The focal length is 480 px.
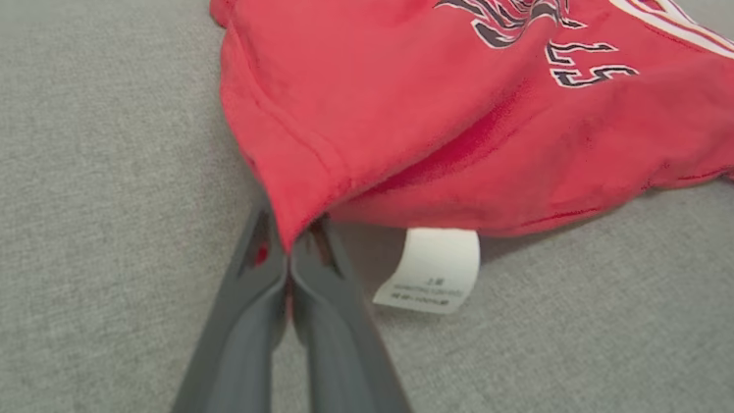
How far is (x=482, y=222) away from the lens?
18.1 centimetres

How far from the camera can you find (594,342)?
0.174m

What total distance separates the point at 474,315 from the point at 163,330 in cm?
10.1

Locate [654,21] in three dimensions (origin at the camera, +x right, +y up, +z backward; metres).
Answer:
(0.212, 0.138, -0.373)

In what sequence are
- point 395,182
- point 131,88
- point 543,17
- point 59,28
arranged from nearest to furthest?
point 395,182, point 131,88, point 59,28, point 543,17

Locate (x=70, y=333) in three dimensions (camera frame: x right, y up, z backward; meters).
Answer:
(-0.087, -0.038, -0.133)

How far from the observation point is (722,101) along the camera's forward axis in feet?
0.913

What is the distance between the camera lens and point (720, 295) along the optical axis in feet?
0.661

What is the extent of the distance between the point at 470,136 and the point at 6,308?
179 mm

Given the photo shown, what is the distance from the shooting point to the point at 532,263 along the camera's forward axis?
190 mm

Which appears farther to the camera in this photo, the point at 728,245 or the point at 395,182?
the point at 728,245

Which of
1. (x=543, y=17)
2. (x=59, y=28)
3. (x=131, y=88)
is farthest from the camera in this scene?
(x=543, y=17)

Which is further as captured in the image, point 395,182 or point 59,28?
point 59,28

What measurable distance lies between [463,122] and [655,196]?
10.3cm

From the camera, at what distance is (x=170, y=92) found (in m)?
0.215

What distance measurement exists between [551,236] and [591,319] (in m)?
0.036

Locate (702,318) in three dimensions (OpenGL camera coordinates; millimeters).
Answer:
(122, -41, -192)

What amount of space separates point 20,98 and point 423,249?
18.9 cm

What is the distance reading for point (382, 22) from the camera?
0.292m

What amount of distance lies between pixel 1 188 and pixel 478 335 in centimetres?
17.6

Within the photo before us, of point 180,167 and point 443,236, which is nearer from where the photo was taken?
point 443,236

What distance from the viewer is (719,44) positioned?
13.93 inches

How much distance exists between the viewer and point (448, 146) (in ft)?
0.646
